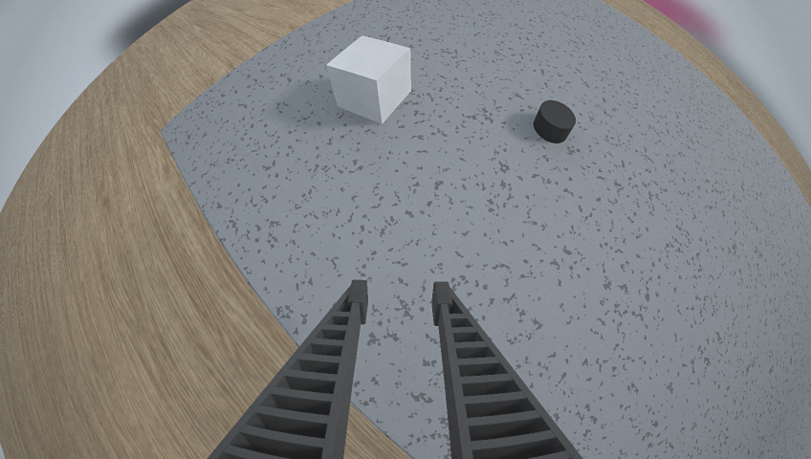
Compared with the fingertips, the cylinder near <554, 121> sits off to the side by 14 centimetres to the right.
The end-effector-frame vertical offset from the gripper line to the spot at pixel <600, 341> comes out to 8 centimetres down.
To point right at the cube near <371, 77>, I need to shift 2 centimetres to the left and 9 centimetres up.
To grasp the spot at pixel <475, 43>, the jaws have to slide right.
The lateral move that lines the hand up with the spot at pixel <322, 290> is 6 centimetres to the left.
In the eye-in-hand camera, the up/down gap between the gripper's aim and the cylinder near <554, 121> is 6 centimetres up.
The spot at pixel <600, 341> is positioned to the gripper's right.
